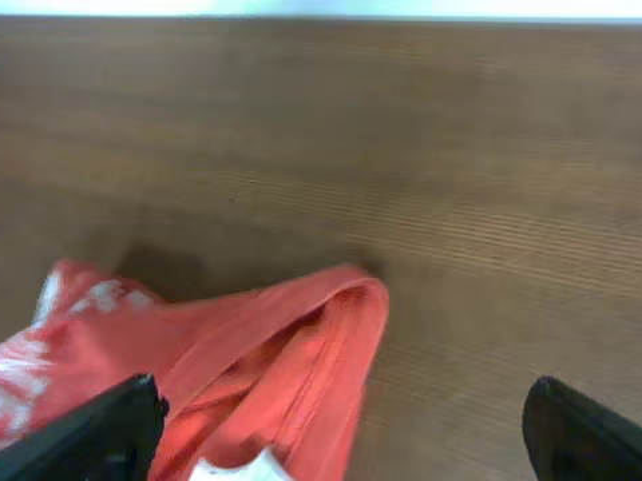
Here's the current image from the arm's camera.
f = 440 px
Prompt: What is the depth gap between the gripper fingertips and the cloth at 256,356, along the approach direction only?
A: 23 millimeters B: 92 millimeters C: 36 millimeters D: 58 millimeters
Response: B

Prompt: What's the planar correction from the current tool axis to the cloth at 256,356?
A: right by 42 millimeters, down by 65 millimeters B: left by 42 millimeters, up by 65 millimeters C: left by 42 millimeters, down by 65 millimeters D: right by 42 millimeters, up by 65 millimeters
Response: C

